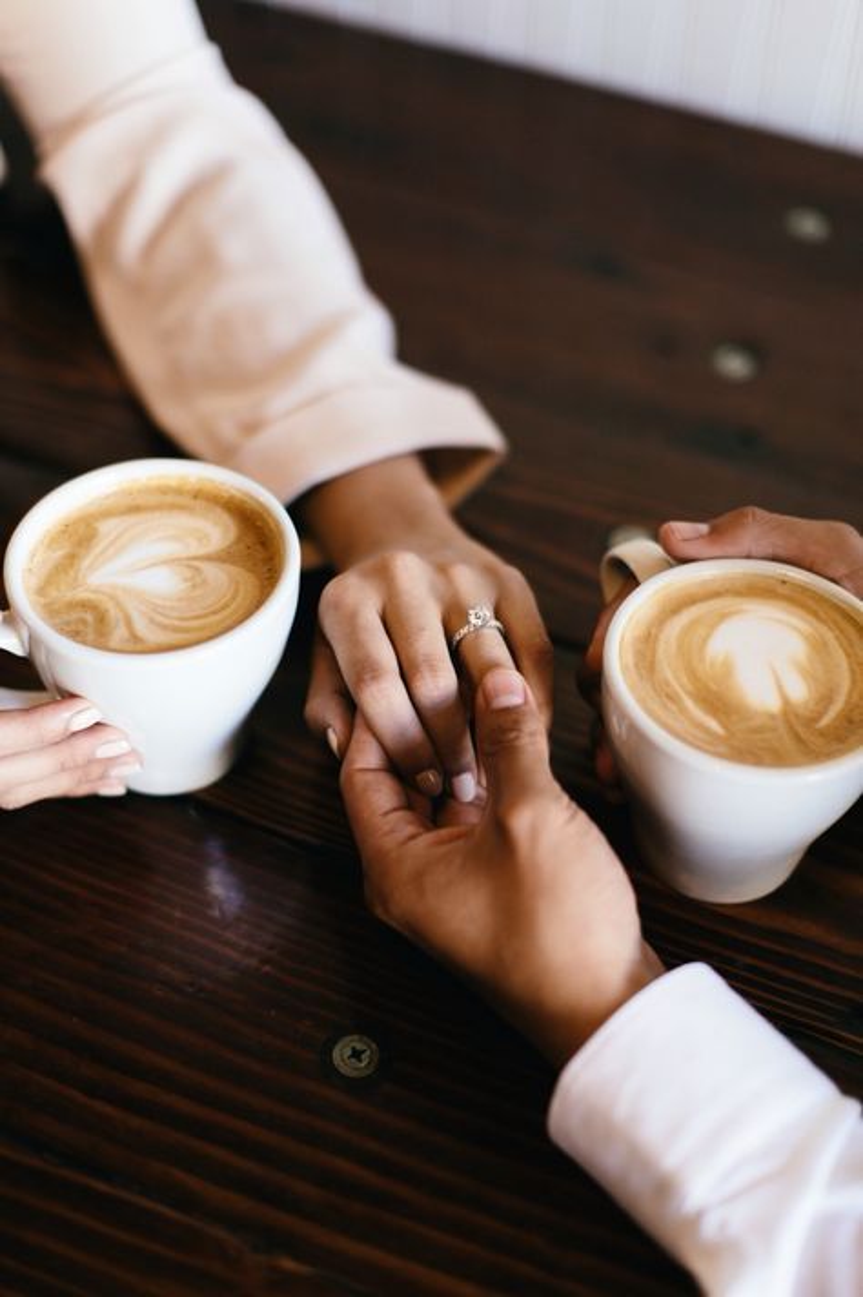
Q1. How far off is the espresso drink at (155, 565) from whoever took this picture (cm)? Reply in plain English.
A1. The camera is separated from the espresso drink at (155, 565) by 62.6 centimeters.

Q2. Length of the espresso drink at (155, 565) (cm)? Reply in plain English.
A2. Measured end to end, the espresso drink at (155, 565) is approximately 8.2 centimeters.

